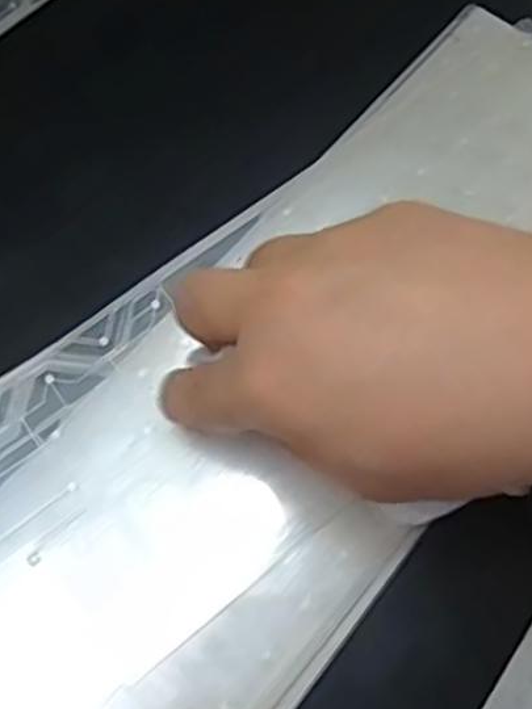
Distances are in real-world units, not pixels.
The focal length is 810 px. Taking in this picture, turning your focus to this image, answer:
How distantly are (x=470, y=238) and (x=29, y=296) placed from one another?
178 millimetres

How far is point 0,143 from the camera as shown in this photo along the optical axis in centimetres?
33.4

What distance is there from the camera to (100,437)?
0.29 metres

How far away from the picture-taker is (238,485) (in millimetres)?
281

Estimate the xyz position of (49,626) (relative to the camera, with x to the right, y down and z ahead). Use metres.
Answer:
(-0.068, 0.085, 0.276)

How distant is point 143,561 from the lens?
0.917ft

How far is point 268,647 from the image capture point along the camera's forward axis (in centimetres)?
26.5

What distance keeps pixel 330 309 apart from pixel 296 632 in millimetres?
116

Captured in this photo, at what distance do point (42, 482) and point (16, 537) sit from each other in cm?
1.9

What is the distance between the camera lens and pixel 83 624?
27.5cm

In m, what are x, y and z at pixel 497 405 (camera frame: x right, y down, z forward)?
(0.056, 0.012, 0.194)

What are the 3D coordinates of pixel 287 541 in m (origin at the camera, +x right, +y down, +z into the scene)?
(0.008, 0.060, 0.272)

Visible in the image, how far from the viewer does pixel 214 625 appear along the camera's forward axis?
0.886 feet

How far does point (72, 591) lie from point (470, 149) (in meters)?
0.22

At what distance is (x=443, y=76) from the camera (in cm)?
32.9

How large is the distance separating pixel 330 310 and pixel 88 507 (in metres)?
0.13

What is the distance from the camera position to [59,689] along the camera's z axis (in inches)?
10.62
